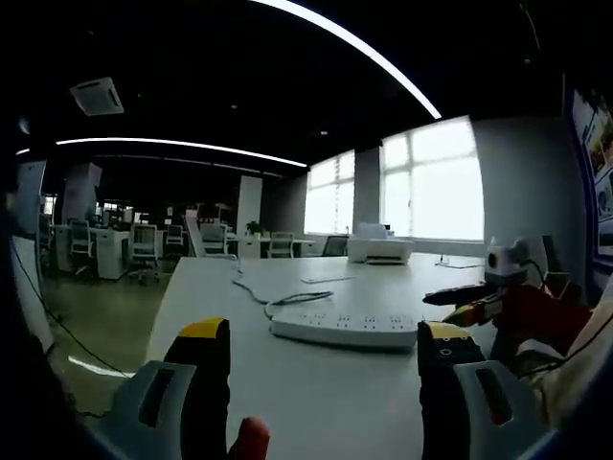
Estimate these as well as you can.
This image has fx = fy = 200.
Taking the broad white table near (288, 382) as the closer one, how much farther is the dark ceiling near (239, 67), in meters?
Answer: 1.57
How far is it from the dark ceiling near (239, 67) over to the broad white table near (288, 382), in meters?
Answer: 2.88
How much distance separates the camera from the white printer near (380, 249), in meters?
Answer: 1.27
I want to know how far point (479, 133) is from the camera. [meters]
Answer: 1.96
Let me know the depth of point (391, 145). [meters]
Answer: 3.23
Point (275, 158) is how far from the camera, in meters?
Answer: 4.26
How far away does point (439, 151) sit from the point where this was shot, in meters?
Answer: 2.53
